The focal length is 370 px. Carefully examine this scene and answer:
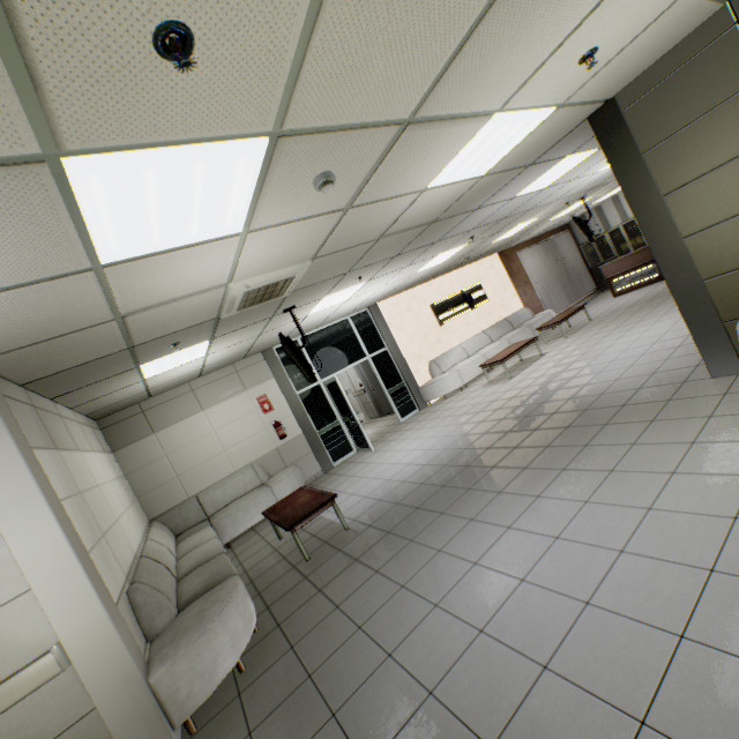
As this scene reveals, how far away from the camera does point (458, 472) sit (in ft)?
16.9

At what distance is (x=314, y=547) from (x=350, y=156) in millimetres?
4730

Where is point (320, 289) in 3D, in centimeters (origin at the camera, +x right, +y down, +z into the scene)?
(-76, -125, 575)

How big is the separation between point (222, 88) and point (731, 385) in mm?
5218

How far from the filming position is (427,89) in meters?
2.28

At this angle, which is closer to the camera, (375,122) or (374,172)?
(375,122)

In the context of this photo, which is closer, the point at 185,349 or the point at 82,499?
the point at 82,499

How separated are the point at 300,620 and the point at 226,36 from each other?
4340mm

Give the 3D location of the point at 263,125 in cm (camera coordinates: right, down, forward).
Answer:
(-54, -124, 188)

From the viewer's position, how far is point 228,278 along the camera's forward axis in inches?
142

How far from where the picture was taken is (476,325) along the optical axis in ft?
40.1

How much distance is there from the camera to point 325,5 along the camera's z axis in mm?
1433

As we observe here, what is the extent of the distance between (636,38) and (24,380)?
6.09 metres

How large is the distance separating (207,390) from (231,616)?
18.2 ft

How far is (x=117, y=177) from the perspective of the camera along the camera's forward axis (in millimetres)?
1740

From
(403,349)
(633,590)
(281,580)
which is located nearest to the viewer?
(633,590)

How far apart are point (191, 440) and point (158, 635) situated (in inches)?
192

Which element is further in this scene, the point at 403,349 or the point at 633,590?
the point at 403,349

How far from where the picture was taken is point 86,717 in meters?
2.63

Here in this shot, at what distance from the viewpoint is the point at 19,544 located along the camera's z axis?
2.63 metres

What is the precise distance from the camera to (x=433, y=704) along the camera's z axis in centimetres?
218

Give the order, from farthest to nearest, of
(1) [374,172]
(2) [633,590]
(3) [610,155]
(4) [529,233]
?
(4) [529,233] > (3) [610,155] > (1) [374,172] > (2) [633,590]

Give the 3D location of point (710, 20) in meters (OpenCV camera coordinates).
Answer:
(2.97, -3.04, 3.22)
